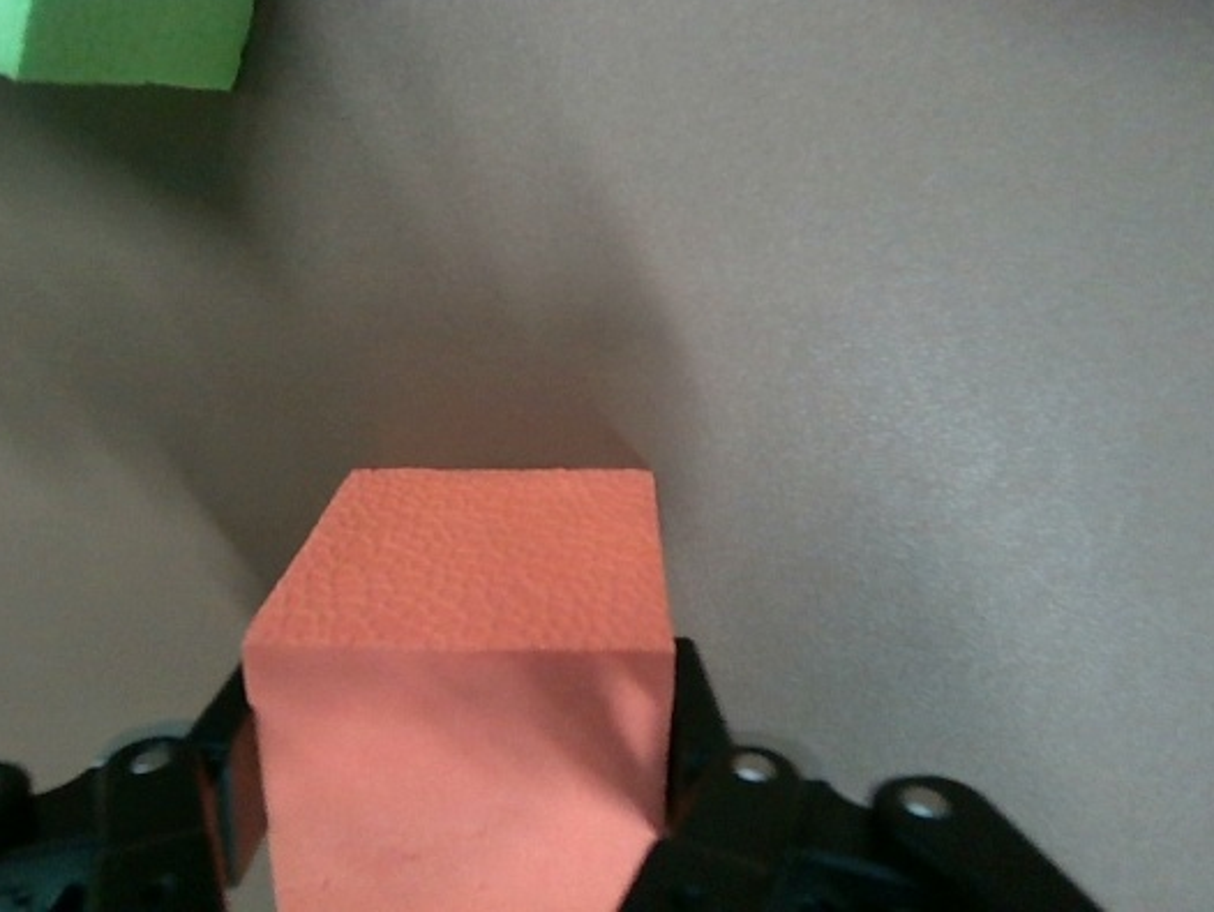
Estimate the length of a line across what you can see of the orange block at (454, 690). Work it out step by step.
Physical span ≈ 5.9 cm
Endpoints: (248, 690), (672, 690)
Apparent span = 672 - 248 = 424 px
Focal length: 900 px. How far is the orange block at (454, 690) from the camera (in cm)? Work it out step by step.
Distance = focal length × physical span / apparent span = 900 × 5.9 / 424 = 12.5 cm
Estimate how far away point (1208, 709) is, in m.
0.177
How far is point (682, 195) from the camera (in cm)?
15.7
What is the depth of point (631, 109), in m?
0.154
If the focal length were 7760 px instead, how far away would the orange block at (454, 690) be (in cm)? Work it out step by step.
Distance = focal length × physical span / apparent span = 7760 × 5.9 / 424 = 108.0 cm
